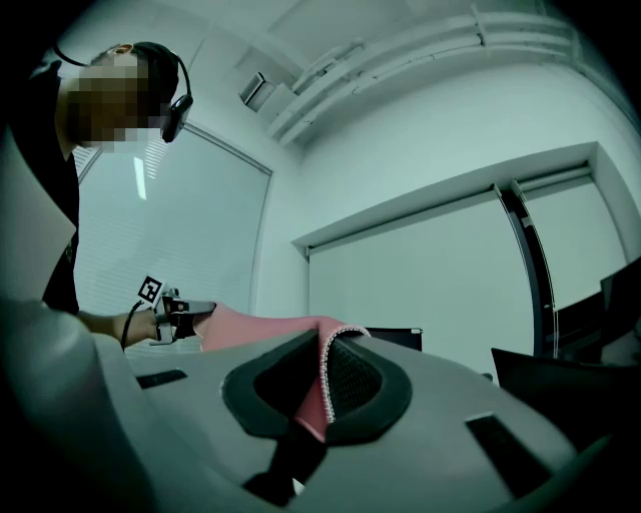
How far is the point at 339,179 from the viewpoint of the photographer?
1019 mm

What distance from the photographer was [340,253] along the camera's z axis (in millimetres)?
1032

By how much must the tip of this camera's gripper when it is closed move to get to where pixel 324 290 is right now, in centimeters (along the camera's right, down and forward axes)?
(1.7, 19.2, 94.1)

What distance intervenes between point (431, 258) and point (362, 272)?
0.391 meters

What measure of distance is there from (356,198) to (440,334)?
2.760 ft

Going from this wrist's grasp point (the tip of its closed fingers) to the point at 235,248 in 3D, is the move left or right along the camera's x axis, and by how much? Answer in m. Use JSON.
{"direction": "left", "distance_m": 0.519}

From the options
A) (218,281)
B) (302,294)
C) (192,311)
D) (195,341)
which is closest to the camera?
(192,311)

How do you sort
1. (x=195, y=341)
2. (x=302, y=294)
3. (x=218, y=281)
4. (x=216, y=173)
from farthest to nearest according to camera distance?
(x=302, y=294), (x=216, y=173), (x=218, y=281), (x=195, y=341)

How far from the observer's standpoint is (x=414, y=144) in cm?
68.4

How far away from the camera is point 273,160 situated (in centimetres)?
122.6

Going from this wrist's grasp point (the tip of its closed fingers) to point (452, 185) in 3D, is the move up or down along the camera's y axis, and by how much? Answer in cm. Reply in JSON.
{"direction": "up", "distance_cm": 38.8}

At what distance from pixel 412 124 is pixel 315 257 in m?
1.164

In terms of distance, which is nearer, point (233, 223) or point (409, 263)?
point (409, 263)

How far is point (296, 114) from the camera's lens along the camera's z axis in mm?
1189

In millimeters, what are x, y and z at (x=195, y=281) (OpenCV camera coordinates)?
(-646, 132, 635)

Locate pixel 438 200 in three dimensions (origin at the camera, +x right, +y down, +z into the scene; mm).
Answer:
(612, -288, 664)

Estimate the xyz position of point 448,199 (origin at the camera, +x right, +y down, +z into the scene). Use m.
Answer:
(0.664, -0.293, 0.640)

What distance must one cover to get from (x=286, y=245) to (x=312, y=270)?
0.274m

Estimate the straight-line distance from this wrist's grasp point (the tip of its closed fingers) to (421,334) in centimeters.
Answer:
38.2

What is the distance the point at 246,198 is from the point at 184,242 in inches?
20.29

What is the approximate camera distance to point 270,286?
965 millimetres

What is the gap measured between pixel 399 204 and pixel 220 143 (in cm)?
129.2

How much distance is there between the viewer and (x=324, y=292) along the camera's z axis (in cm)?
104.2

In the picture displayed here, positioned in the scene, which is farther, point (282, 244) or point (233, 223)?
point (282, 244)

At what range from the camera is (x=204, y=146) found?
759 millimetres

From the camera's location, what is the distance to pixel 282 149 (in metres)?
1.352

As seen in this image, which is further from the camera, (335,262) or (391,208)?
(335,262)
